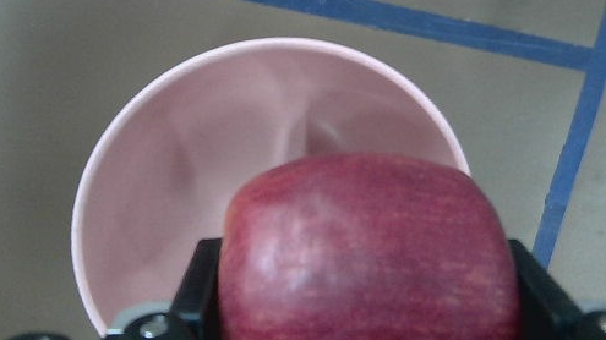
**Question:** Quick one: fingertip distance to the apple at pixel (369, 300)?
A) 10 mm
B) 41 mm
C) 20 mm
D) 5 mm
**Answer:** B

